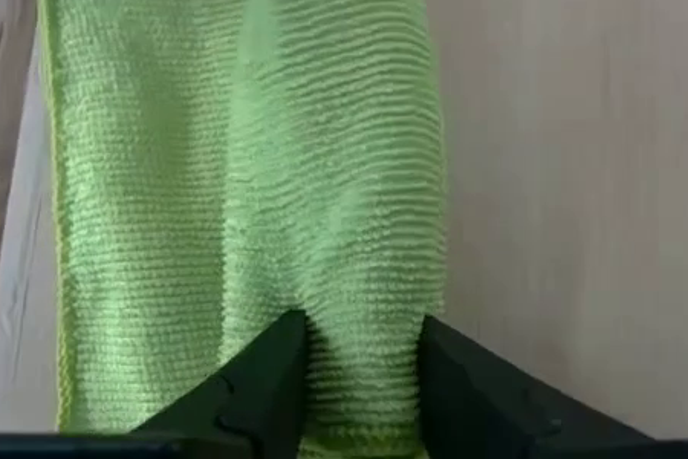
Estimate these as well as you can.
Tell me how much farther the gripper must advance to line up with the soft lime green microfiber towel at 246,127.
Depth-wise, along the approach, the soft lime green microfiber towel at 246,127 lies in front of the fingers by 17 millimeters.
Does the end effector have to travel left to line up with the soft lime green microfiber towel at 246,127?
Yes
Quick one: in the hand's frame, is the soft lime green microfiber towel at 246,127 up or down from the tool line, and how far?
The up/down offset of the soft lime green microfiber towel at 246,127 from the tool axis, in the end effector's frame, is 44 millimeters up.
